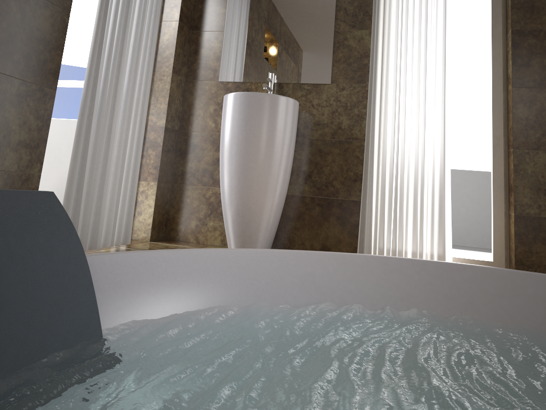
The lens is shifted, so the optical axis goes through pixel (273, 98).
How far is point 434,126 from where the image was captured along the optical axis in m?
2.69

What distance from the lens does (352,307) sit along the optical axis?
121 cm

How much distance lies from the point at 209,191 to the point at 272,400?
7.85ft

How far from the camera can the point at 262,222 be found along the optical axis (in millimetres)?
2527

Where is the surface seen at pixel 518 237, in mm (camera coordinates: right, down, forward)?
(1332, 753, 2499)

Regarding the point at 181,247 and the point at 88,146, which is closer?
the point at 88,146

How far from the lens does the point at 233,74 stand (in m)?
3.12

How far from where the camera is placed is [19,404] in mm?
558

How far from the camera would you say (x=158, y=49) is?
3083mm

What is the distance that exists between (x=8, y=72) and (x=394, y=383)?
167 centimetres

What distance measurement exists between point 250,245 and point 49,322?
6.02 ft

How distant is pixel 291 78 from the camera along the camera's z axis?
3009mm

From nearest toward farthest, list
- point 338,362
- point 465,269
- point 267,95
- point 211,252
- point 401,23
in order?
point 338,362 → point 211,252 → point 465,269 → point 267,95 → point 401,23

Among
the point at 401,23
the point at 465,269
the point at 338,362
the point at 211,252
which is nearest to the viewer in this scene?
the point at 338,362

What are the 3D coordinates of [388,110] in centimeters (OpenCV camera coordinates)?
(70, 7, 281)

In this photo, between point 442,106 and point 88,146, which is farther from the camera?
point 442,106

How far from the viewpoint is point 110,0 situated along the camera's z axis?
7.53 feet

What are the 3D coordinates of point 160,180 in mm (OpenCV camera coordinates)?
(-713, 514, 2915)

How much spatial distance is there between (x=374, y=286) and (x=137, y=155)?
163 cm

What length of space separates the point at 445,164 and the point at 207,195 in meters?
1.48

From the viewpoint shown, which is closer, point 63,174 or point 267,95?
point 267,95

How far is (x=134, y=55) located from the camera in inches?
98.2

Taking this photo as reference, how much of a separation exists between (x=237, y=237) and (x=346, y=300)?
1.35m
